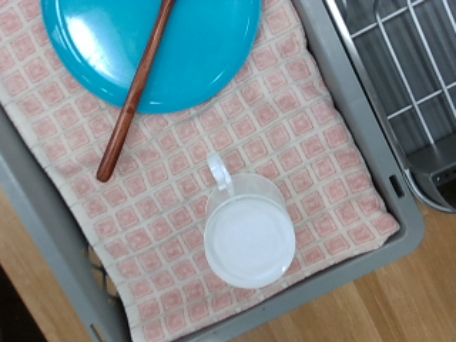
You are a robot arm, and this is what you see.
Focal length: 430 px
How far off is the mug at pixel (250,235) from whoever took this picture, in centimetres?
I'd say 31.3 centimetres.

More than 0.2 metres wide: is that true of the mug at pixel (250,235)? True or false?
false

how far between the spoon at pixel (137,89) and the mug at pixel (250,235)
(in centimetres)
About 15.2 centimetres, straight-line.

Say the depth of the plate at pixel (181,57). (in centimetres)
36.4 centimetres, roughly.

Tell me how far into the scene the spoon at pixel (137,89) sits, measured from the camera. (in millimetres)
Depth: 356 millimetres.

